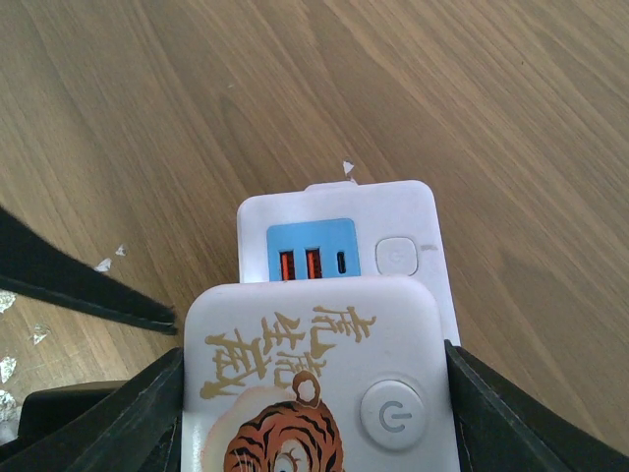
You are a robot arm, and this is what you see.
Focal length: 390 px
[request] Could you check which is nearer to the camera, the spot at pixel <136, 193> or the plug located at <295, 344>?
[reply] the plug located at <295, 344>
[request] In this picture, how far from the camera is the spot at pixel <593, 255> (inches)? Roughly is fine.
[reply] ~7 inches
[request] Say how far the spot at pixel <439, 145> is from the plug located at <295, 344>. In inches, please. Roughly is fine.
[reply] ~6 inches
[request] Please identify which of the spot at pixel <318, 142> and the spot at pixel <21, 253> is nearest the camera.
[reply] the spot at pixel <21, 253>
[request] Find the distance between the spot at pixel <198, 54> and the camera. In inches, please. Roughly is fine.
[reply] ~8 inches
[request] Is the spot at pixel <542, 138> nearer than 20 inches to the camera or not? Return a boolean.
[reply] true
[request] I'm checking: the spot at pixel <439, 145> further than 4 inches from the camera? Return a boolean.
[reply] true
